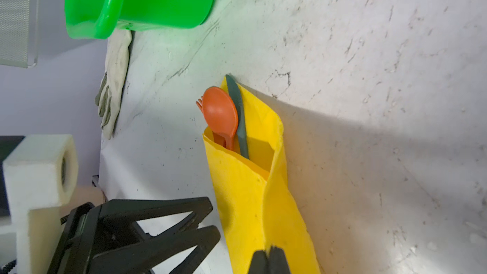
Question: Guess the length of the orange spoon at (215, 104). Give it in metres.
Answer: 0.046 m end to end.

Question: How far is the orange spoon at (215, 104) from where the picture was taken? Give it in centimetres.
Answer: Roughly 20.5 cm.

